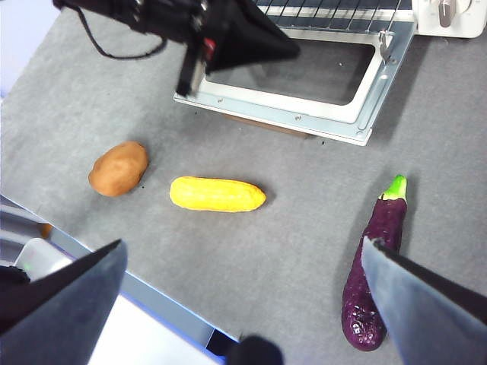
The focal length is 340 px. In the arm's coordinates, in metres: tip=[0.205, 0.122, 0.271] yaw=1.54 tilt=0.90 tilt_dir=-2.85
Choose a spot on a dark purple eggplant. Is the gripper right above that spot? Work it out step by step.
Dark purple eggplant: at (357, 283)
Spot straight below the gripper: (340, 315)
Error right in the picture ~ 0.023 m
Error up in the picture ~ 0.025 m
Picture right, in the arm's axes = (cos(yaw), sin(yaw)) = (cos(1.54), sin(1.54)) = (0.031, 1.000)
Picture up, in the arm's axes = (-sin(yaw), cos(yaw)) = (-1.000, 0.031)
Move = error right * picture right + error up * picture up = 0.023 * (0.031, 1.000) + 0.025 * (-1.000, 0.031) = (-0.024, 0.024) m
New position = tip + move = (0.205, 0.122) + (-0.024, 0.024) = (0.181, 0.146) m
Length of the move = sqrt((-0.024)**2 + 0.024**2) = 0.034 m
Lined up (within 0.02 m)? 0.034 >= 0.02, so no
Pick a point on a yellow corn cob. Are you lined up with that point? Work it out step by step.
Yellow corn cob: at (217, 194)
Spot straight below the gripper: (340, 315)
Error right in the picture ~ -0.127 m
Error up in the picture ~ 0.137 m
Picture right, in the arm's axes = (cos(yaw), sin(yaw)) = (cos(1.54), sin(1.54)) = (0.031, 1.000)
Picture up, in the arm's axes = (-sin(yaw), cos(yaw)) = (-1.000, 0.031)
Move = error right * picture right + error up * picture up = -0.127 * (0.031, 1.000) + 0.137 * (-1.000, 0.031) = (-0.141, -0.123) m
New position = tip + move = (0.205, 0.122) + (-0.141, -0.123) = (0.064, -0.001) m
Length of the move = sqrt((-0.141)**2 + (-0.123)**2) = 0.187 m
Lined up (within 0.02 m)? 0.187 >= 0.02, so no
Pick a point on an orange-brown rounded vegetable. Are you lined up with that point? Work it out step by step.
Orange-brown rounded vegetable: at (118, 169)
Spot straight below the gripper: (340, 315)
Error right in the picture ~ -0.285 m
Error up in the picture ~ 0.197 m
Picture right, in the arm's axes = (cos(yaw), sin(yaw)) = (cos(1.54), sin(1.54)) = (0.031, 1.000)
Picture up, in the arm's axes = (-sin(yaw), cos(yaw)) = (-1.000, 0.031)
Move = error right * picture right + error up * picture up = -0.285 * (0.031, 1.000) + 0.197 * (-1.000, 0.031) = (-0.206, -0.279) m
New position = tip + move = (0.205, 0.122) + (-0.206, -0.279) = (-0.001, -0.157) m
Length of the move = sqrt((-0.206)**2 + (-0.279)**2) = 0.347 m
Lined up (within 0.02 m)? 0.347 >= 0.02, so no
